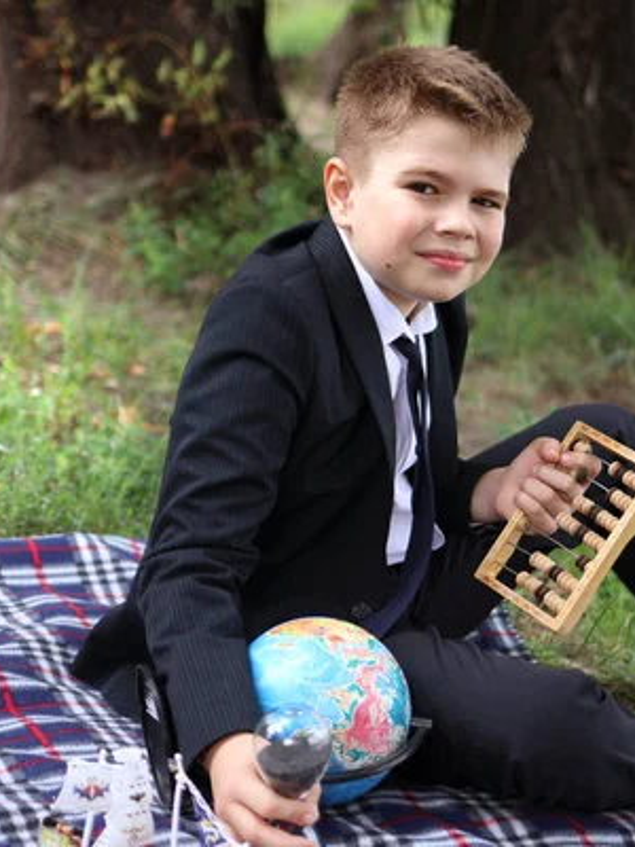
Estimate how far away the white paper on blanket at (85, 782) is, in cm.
240.0
